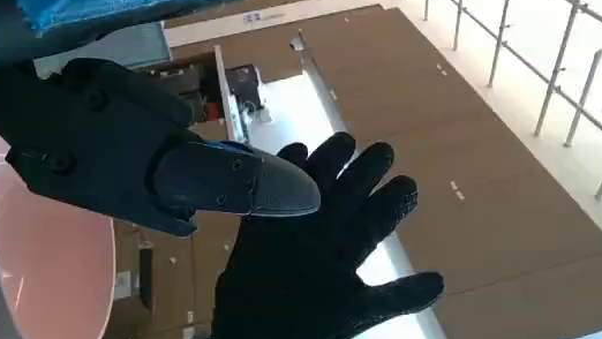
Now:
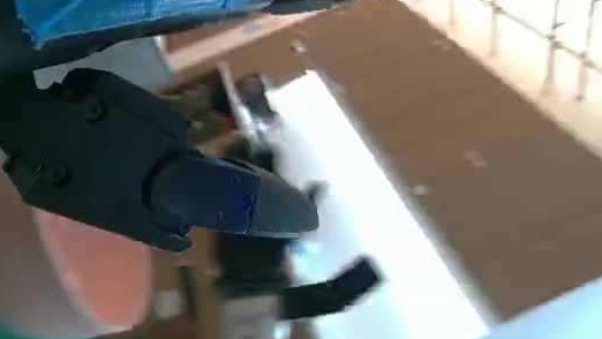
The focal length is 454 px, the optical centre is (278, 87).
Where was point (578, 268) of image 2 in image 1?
[542, 317]
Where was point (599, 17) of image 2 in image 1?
[600, 69]
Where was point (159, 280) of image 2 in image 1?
[118, 265]
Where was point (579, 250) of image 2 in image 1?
[546, 299]
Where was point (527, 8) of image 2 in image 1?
[532, 47]
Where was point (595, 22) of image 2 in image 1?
[597, 73]
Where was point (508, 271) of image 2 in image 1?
[471, 309]
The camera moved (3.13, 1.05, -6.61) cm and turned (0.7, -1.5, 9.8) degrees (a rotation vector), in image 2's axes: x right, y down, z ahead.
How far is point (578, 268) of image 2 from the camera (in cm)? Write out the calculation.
In image 1: (542, 317)
Lens distortion: small
Corrected for the turn = (542, 317) rotated by (-0.7, 1.5, -9.8) degrees = (597, 277)
Parallax in x = 597 − 578 = 19 px
Pixels from centre = 597 − 278 = 319 px
Depth = (focal length × move right − pixels from centre × move ahead) / parallax = (454 × 3.13 − 319 × (-6.61)) / 19 = (1421.02 − (-2108.59)) / 19 = 3529.61 / 19 = 185.8 cm
